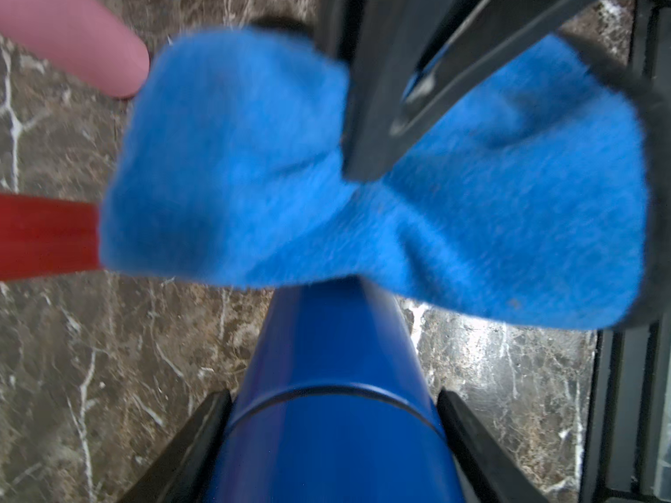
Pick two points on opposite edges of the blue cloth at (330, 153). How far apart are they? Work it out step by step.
True size ≈ 11.5 cm
Endpoints: (128, 127), (648, 194)
Size in pixels = √((648 - 128)² + (194 - 127)²) = 524 px
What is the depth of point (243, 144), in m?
0.060
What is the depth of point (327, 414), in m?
0.066
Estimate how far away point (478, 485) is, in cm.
6.4
